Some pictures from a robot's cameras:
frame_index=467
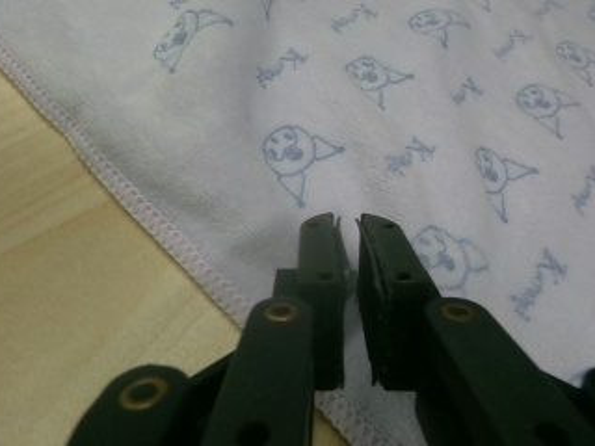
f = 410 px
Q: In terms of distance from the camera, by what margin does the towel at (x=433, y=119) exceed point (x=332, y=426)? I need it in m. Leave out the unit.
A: 0.068
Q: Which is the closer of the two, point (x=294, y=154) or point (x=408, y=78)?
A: point (x=294, y=154)
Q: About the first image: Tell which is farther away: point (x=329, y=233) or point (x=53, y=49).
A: point (x=53, y=49)
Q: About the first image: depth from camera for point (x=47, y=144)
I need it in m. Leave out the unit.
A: 0.119
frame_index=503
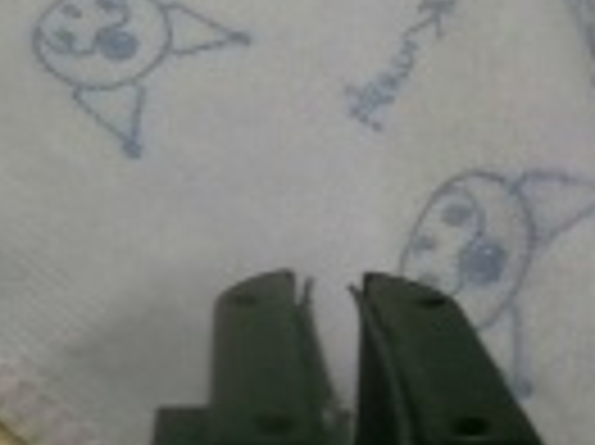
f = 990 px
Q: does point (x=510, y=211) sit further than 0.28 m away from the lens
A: no
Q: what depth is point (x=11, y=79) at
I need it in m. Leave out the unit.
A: 0.117
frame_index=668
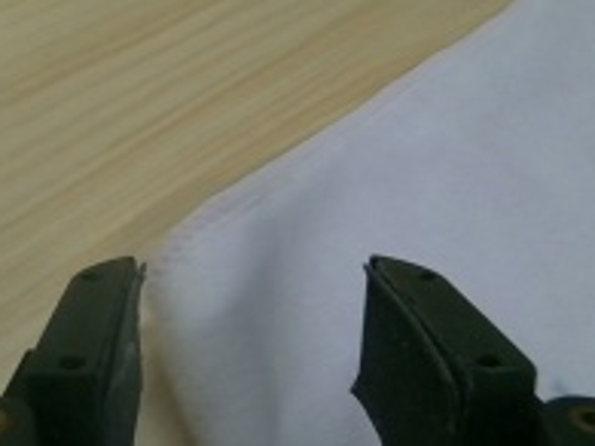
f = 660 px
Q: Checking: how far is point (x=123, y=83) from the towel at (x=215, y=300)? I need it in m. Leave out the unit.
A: 0.073
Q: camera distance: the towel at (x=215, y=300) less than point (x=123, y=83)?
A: yes
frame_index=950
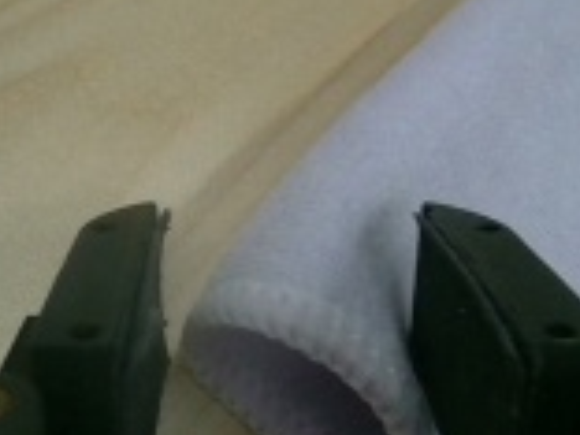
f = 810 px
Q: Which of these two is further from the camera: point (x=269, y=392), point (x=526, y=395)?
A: point (x=269, y=392)
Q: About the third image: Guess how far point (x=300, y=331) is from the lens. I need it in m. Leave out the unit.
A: 0.127
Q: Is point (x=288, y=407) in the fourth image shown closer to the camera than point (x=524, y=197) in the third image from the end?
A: yes
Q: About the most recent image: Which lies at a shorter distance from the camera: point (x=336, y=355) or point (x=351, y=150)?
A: point (x=336, y=355)
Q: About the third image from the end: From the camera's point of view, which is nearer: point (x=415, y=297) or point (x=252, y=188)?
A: point (x=415, y=297)
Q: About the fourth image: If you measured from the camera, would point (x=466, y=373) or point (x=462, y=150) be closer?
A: point (x=466, y=373)
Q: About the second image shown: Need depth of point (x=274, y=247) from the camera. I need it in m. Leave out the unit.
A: 0.114
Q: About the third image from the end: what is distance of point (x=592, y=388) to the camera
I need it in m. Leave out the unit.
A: 0.109
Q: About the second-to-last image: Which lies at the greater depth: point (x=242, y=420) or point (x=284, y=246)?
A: point (x=284, y=246)
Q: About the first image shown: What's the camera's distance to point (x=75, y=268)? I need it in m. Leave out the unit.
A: 0.103
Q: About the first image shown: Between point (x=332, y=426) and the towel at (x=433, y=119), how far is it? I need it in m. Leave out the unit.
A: 0.116
